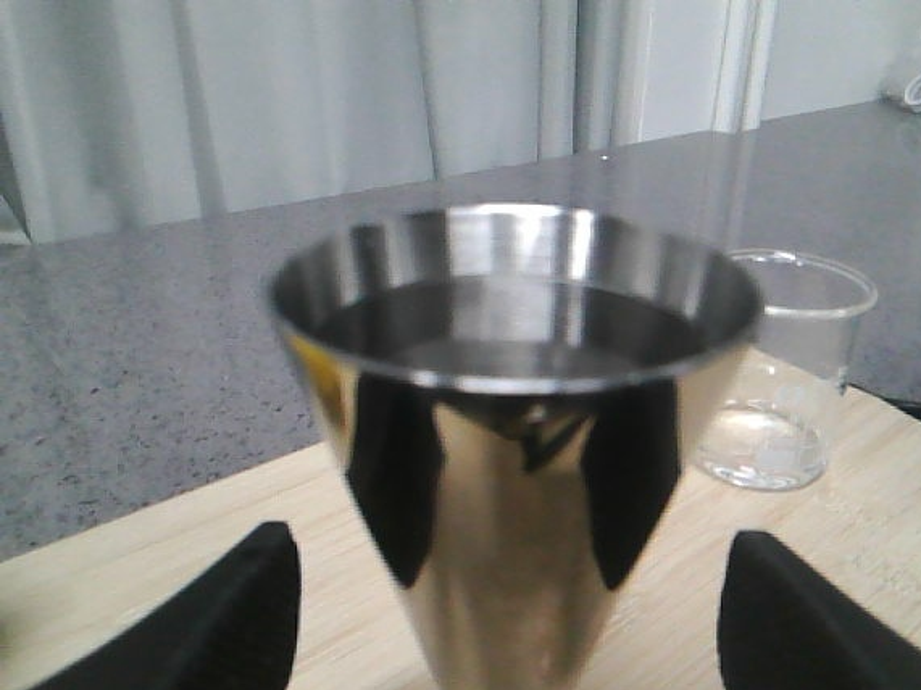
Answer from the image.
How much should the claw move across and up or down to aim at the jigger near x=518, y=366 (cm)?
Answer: Approximately 0.0 centimeters right and 3.7 centimeters up.
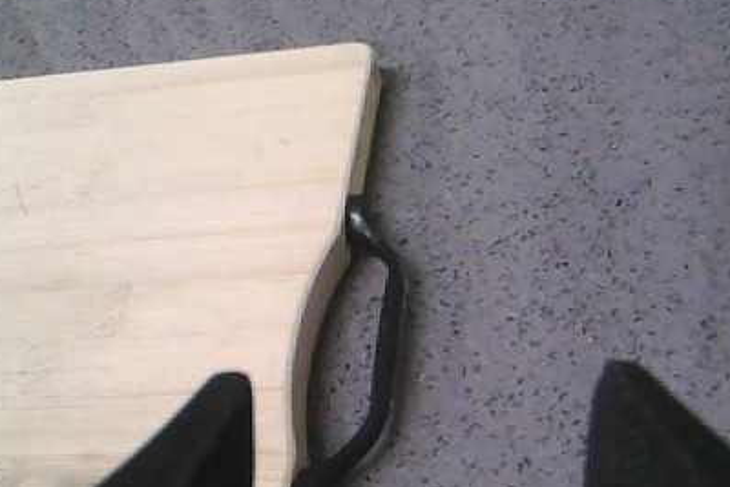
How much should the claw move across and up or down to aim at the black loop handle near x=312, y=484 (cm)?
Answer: Approximately 3.0 centimeters left and 8.3 centimeters down.
